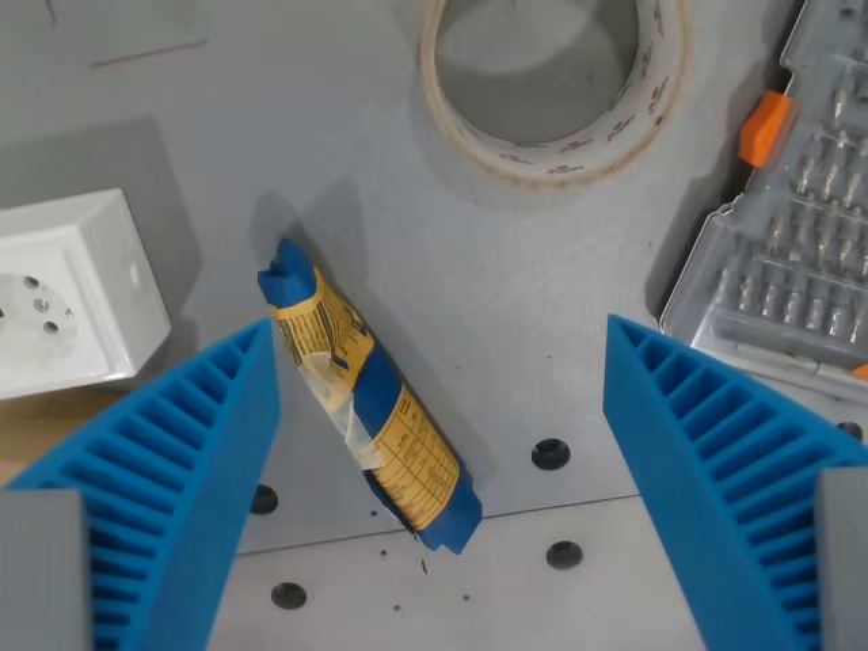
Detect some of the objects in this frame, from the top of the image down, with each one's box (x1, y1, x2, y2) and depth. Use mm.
- screwdriver bit set case: [660, 0, 868, 403]; 326 mm
- roll of tape: [420, 0, 690, 189]; 280 mm
- white power socket: [0, 190, 171, 399]; 291 mm

